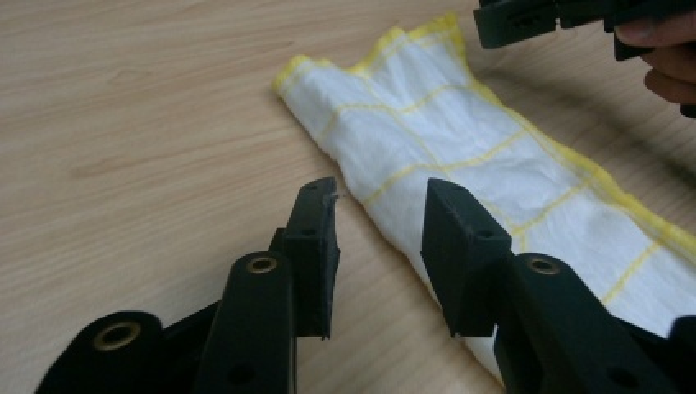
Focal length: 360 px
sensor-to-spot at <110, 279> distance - 128 mm
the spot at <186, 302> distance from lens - 129 mm
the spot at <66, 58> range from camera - 191 mm
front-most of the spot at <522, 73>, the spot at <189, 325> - the spot at <189, 325>
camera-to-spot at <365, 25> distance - 272 mm
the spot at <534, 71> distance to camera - 281 mm
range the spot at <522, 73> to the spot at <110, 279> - 295 mm
